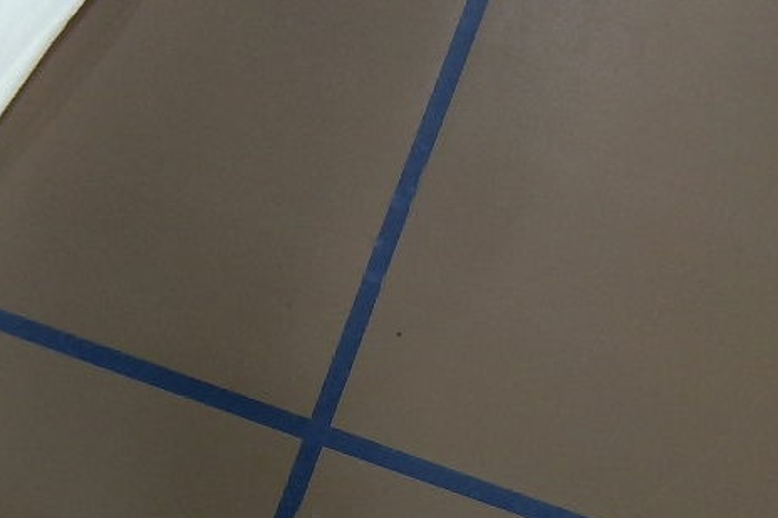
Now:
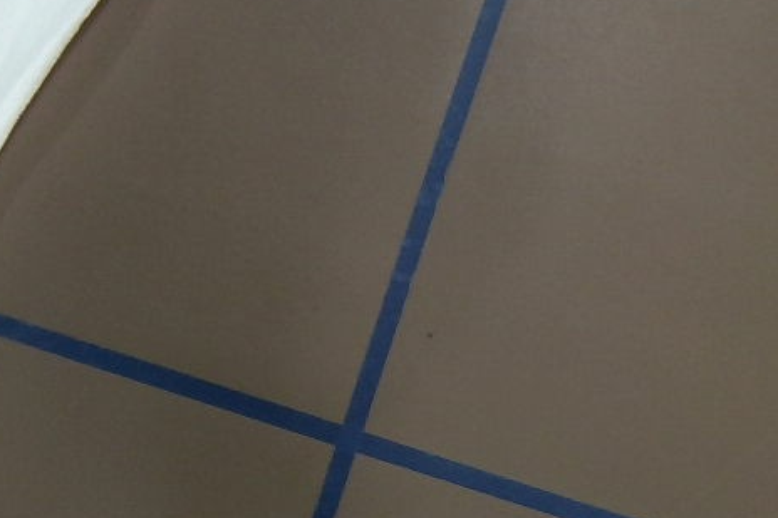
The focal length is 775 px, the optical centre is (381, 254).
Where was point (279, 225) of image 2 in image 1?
[255, 222]
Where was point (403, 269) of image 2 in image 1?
[375, 269]
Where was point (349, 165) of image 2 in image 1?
[326, 166]
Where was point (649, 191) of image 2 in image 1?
[617, 201]
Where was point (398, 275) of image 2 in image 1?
[369, 275]
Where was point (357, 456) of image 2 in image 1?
[324, 450]
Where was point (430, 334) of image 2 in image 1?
[399, 333]
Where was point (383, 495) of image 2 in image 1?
[348, 489]
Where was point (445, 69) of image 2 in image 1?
[422, 76]
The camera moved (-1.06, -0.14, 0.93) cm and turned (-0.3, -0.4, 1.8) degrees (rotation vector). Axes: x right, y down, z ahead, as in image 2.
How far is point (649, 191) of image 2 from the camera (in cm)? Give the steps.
In image 1: (617, 201)
Lens distortion: small
With the camera's turn undone = (617, 201) rotated by (0.3, 0.4, -1.8) degrees = (621, 189)
Parallax in x = 621 − 649 = -28 px
Pixels from centre = 621 − 381 = 240 px
Depth = (focal length × move right − pixels from centre × move ahead) / parallax = (775 × (-1.06) − 240 × 0.93) / (-28) = (-821.5 − 223.2) / (-28) = -1044.7 / (-28) = 37.3 cm
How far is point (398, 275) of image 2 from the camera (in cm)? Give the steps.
In image 1: (369, 275)
Lens distortion: small
With the camera's turn undone = (369, 275) rotated by (0.3, 0.4, -1.8) degrees = (375, 271)
Parallax in x = 375 − 398 = -23 px
Pixels from centre = 375 − 381 = -6 px
Depth = (focal length × move right − pixels from centre × move ahead) / parallax = (775 × (-1.06) − (-6) × 0.93) / (-23) = (-821.5 − (-5.58)) / (-23) = -815.92 / (-23) = 35.5 cm
